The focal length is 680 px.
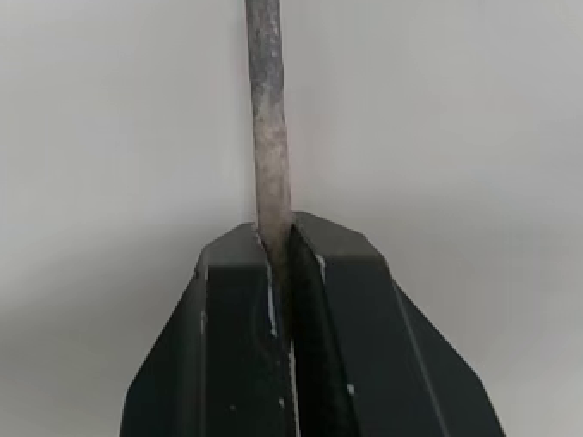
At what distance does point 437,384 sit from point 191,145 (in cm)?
5.0

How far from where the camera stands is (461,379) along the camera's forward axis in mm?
70

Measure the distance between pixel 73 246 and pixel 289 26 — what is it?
0.046m

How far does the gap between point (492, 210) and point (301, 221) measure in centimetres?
3.3

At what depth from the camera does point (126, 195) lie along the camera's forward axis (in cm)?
9.7

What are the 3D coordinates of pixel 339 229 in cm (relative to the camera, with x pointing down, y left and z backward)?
(0.1, -0.6, -8.8)

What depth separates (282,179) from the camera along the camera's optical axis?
0.315ft

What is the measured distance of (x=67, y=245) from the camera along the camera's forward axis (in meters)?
0.096

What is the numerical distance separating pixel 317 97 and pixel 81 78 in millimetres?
35

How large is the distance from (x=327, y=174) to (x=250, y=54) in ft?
0.069

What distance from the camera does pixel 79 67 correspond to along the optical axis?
96 millimetres

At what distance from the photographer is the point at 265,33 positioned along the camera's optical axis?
9.6 centimetres

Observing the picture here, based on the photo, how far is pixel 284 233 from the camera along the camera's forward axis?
0.315 ft

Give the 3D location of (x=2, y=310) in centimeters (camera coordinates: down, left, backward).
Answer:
(1.3, 4.1, -9.2)

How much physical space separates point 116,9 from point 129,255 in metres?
0.037

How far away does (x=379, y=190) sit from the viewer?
103 mm

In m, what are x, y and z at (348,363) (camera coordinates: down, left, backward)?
(0.014, -0.005, -0.067)

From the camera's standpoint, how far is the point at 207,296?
7.2cm
